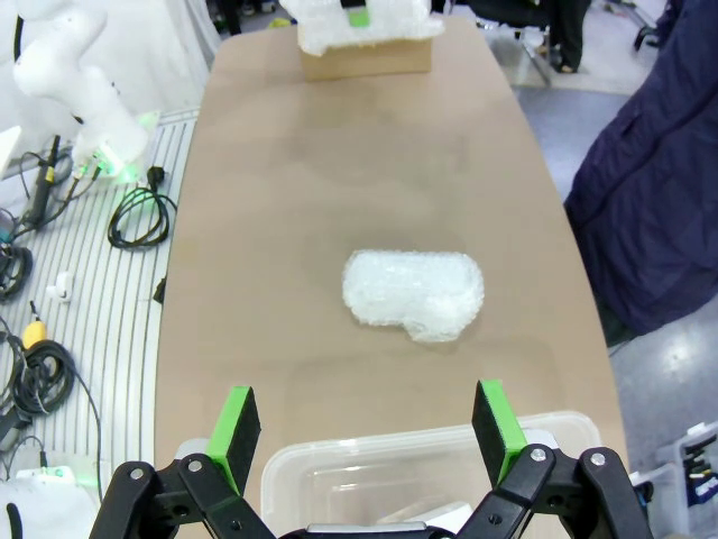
how far away is the surface at [174, 71] from the camera in this shot
I need it in mm. Number only.
1692
Which would the camera see as farther away: the surface at [315, 252] or the surface at [149, 119]?
surface at [149, 119]
When you look at this picture and think about how far things are from the camera, which would you say is nearer, the surface at [526, 219] or the surface at [264, 393]?
surface at [264, 393]
The surface at [561, 305] — depth? I need it in mm. Number only.
501
What's the camera depth reading for the surface at [313, 357]? I need it in mm. Number only.
491
How far does the surface at [149, 119] sit from the surface at [313, 357]? I need it in mm. Number only.
802
